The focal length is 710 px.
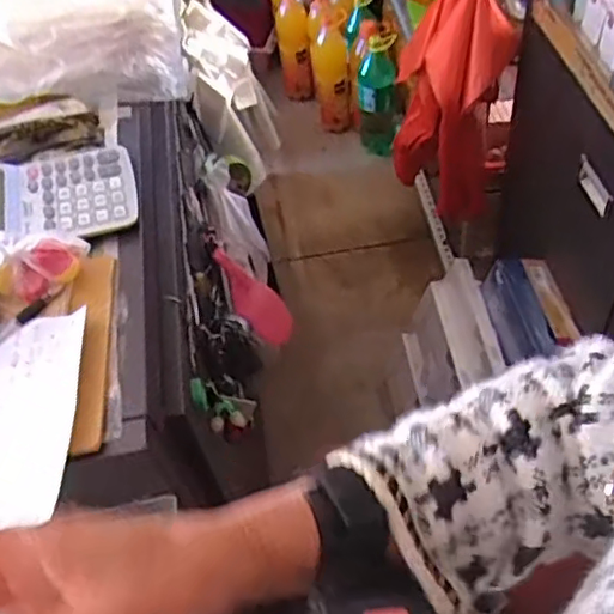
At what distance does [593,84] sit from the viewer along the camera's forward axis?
955mm

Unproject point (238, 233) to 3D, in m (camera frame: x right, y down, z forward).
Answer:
(-0.103, -0.107, 1.151)

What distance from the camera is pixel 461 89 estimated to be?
1.145 metres

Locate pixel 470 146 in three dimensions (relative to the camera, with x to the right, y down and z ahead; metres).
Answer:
(0.312, -0.291, 1.379)

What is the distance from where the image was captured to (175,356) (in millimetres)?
678

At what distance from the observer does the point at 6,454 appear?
551 millimetres

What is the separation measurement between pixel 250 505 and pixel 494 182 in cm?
121.0

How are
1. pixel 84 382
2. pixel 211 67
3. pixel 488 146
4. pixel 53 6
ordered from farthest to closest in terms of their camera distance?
1. pixel 488 146
2. pixel 211 67
3. pixel 53 6
4. pixel 84 382

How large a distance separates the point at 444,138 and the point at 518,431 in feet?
3.156

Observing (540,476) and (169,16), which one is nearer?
(540,476)

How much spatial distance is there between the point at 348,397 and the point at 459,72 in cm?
70.5

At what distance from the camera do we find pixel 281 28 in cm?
220.1

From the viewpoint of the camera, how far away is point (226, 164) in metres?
1.157

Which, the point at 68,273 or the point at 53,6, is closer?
the point at 68,273

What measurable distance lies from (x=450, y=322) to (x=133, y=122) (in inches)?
27.17

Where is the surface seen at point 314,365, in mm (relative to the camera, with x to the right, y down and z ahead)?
(20, 137, 1571)

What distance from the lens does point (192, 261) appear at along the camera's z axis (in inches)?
33.79

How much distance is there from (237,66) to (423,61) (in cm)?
36.1

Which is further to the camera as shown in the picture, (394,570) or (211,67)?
(211,67)

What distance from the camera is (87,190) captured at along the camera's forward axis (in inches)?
29.32

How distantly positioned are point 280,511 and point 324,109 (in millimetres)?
1950

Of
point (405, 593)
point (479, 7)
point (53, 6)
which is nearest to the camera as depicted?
point (405, 593)

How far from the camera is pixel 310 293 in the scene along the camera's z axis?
5.864ft
